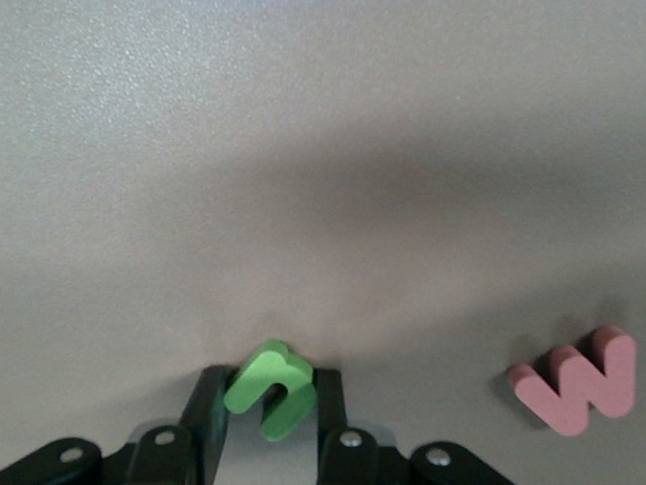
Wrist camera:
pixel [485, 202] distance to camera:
146 millimeters
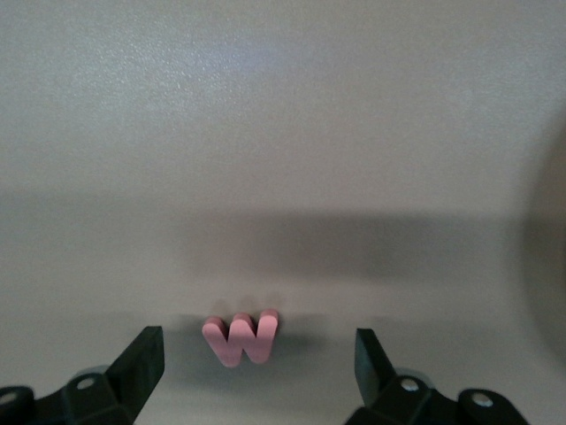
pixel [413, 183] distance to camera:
158 millimeters
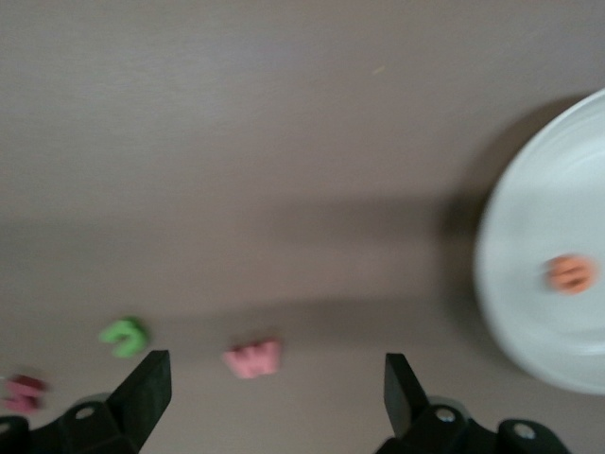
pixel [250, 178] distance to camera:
235 millimeters
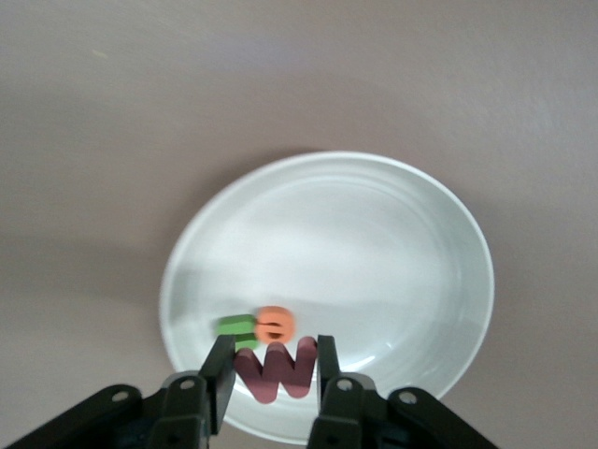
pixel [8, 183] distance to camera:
199 millimeters
